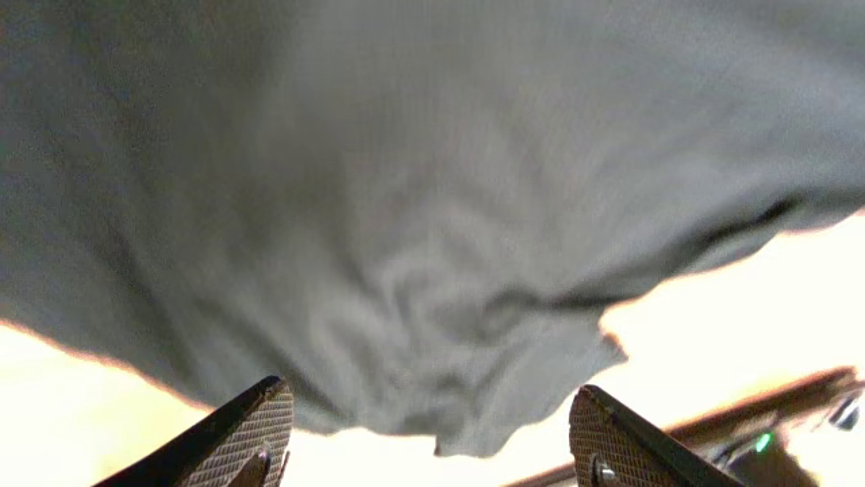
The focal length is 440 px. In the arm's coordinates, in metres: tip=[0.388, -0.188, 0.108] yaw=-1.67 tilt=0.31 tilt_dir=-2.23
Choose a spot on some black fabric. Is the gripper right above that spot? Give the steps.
Black fabric: at (343, 195)
Where the gripper would land: (361, 172)
Gap right in the image ≈ -0.009 m
Gap up in the image ≈ -0.010 m
Image right, in the arm's axes = (cos(yaw), sin(yaw)) = (cos(-1.67), sin(-1.67)) = (-0.099, -0.995)
Image up, in the arm's axes = (-sin(yaw), cos(yaw)) = (0.995, -0.099)
Move = gap right × image right + gap up × image up = -0.009 × (-0.099, -0.995) + (-0.010) × (0.995, -0.099) = (-0.009, 0.010) m
New position = tip + move = (0.388, -0.188) + (-0.009, 0.010) = (0.379, -0.178) m
Distance to move = √((-0.009)² + 0.010²) = 0.013 m
Lined up (within 0.02 m)? 0.013 < 0.02, so yes
